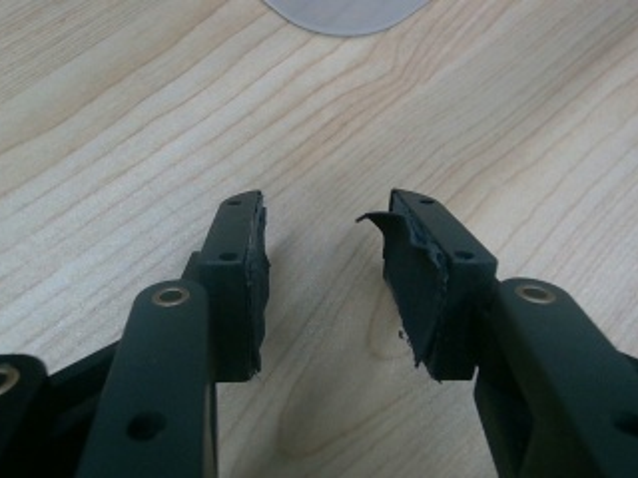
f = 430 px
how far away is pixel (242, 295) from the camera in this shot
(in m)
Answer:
Pixel (242, 295) sits about 0.076 m away.
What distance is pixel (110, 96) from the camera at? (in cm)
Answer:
About 13.3 cm from the camera.
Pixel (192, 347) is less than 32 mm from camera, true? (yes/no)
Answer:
no
